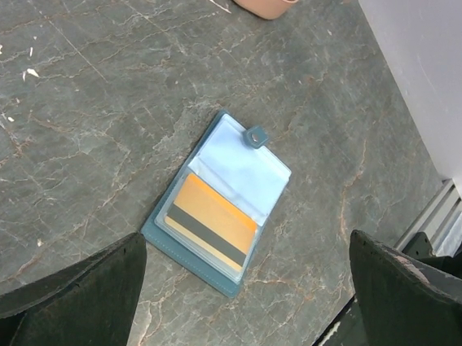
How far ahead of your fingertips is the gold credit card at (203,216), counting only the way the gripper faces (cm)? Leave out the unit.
10.4

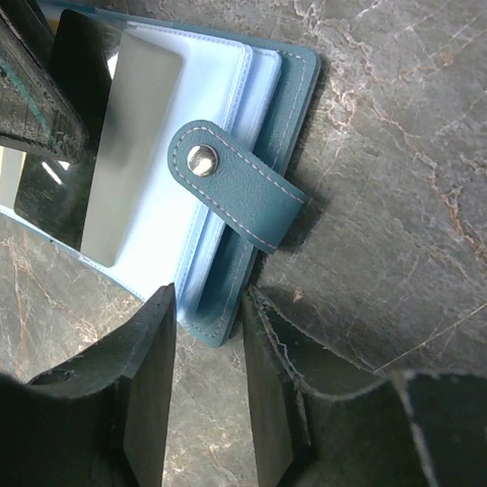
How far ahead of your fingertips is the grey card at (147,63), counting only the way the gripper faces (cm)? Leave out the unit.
6.6

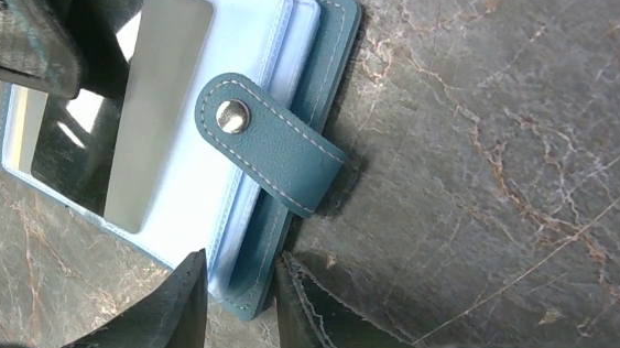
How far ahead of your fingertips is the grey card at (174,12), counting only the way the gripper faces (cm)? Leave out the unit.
6.5

